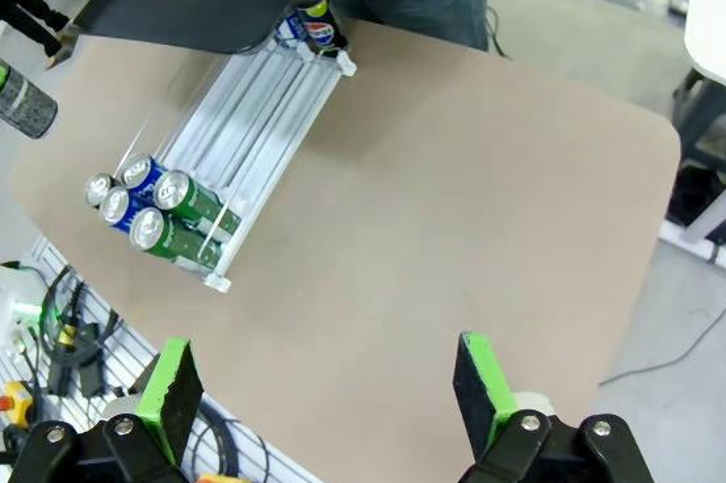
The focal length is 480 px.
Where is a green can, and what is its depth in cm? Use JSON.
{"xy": [156, 232], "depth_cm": 52.8}
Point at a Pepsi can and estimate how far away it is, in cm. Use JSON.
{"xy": [323, 25], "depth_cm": 65.4}
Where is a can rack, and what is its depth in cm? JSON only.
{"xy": [235, 141], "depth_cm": 71.4}
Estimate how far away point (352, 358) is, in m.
0.543
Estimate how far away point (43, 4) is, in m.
2.480
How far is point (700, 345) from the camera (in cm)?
106.5
